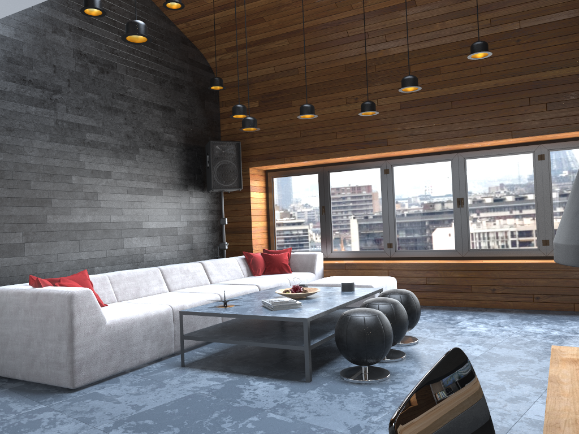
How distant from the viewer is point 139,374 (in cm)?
371

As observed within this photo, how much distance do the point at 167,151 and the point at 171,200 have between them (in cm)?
65

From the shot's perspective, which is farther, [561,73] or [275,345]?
[561,73]

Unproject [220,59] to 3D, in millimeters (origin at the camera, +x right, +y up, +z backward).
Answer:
(-1019, 2321, -7439)

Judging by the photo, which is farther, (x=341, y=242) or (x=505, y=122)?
(x=341, y=242)

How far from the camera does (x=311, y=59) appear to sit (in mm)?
6932

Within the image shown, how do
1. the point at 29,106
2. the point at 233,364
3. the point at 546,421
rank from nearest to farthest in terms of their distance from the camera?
the point at 546,421
the point at 233,364
the point at 29,106

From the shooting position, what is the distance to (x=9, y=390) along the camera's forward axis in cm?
346

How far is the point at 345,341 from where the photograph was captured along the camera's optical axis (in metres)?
3.34

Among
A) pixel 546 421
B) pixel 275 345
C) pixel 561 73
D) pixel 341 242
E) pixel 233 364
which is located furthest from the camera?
pixel 341 242

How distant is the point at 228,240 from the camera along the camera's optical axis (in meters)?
7.68

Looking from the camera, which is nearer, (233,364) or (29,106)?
(233,364)

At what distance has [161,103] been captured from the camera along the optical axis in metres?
6.62

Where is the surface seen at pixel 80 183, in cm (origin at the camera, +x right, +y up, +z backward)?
(-227, 35, -544)

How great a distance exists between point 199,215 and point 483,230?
3849 millimetres

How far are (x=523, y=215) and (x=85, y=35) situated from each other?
218 inches

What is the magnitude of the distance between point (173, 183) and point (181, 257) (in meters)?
1.01

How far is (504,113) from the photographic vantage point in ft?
19.0

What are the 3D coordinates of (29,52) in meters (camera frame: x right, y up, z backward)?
(-2.59, 1.63, -4.99)

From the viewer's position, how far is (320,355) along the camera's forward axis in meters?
4.05

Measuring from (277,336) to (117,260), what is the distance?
2882mm

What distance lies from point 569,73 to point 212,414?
513cm

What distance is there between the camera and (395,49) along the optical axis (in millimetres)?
6400
